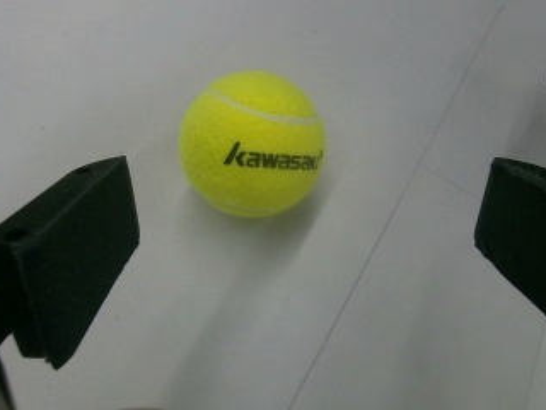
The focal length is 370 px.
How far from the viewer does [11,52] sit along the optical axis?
23.2 cm

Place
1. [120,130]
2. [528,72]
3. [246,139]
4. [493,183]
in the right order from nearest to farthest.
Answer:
[493,183] → [246,139] → [120,130] → [528,72]

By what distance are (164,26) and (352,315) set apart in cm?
22.0

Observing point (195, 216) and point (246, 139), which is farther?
point (195, 216)

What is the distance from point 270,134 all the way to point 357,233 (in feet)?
0.271

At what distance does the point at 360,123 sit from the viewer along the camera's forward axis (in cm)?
23.1

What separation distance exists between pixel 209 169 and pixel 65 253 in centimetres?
8.6

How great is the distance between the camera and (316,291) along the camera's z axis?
18.2 centimetres

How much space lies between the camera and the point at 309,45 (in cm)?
25.7

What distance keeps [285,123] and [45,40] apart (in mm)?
190

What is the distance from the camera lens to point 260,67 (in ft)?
0.799

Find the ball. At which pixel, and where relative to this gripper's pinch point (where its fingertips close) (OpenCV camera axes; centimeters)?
(253, 144), offset (-1.5, -1.9, 3.6)

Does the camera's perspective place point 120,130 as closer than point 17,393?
No

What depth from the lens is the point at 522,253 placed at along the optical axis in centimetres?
7.7

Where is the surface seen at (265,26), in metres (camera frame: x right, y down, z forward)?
(-0.005, -0.126, 0.262)

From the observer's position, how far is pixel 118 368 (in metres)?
0.159

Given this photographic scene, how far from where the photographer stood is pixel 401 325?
0.179 meters

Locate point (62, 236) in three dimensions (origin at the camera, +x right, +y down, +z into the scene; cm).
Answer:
(-3.8, 0.6, 6.7)
